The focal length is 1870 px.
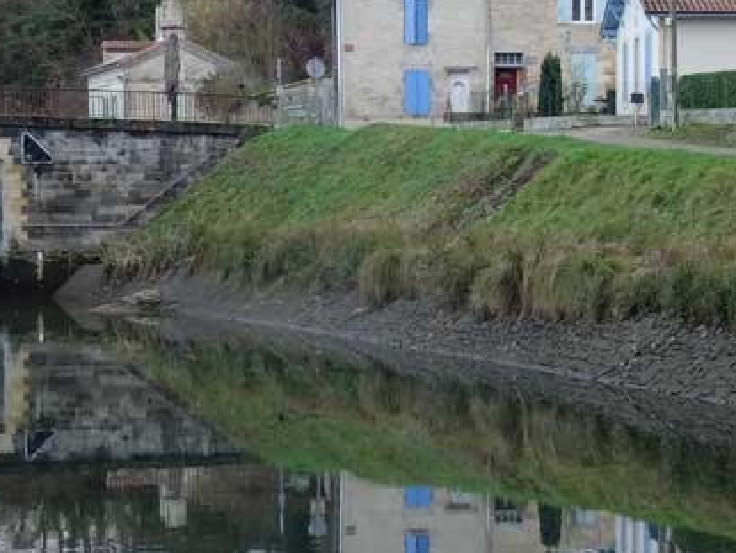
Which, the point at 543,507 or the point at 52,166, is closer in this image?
the point at 543,507

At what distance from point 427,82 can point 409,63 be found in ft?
2.51

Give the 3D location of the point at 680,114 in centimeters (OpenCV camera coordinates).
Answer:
(689, -357, 4136)

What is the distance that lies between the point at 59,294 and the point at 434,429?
2835 cm

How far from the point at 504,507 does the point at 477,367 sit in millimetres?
10879

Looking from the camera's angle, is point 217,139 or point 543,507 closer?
point 543,507

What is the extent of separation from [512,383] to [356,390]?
2280 millimetres

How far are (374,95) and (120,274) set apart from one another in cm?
1043

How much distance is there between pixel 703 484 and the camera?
18440mm

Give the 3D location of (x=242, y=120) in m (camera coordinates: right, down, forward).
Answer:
(-3.61, -4.51, 54.21)

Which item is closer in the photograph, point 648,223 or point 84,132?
point 648,223

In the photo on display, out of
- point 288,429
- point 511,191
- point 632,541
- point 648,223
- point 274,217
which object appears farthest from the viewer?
point 274,217

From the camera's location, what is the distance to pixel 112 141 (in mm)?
51274

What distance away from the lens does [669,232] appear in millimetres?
28311

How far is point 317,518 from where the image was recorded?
16779mm

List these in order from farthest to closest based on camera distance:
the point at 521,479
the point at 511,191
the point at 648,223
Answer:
the point at 511,191 → the point at 648,223 → the point at 521,479

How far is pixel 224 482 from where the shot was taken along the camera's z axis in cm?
1914

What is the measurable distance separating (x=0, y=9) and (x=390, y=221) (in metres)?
39.3

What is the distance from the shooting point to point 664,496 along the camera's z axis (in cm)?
1801

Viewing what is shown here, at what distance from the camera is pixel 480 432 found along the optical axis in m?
22.4

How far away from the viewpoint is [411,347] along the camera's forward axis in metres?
31.2

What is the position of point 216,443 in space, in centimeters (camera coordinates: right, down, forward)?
(-180, 198, 2223)

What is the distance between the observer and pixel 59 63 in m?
70.6
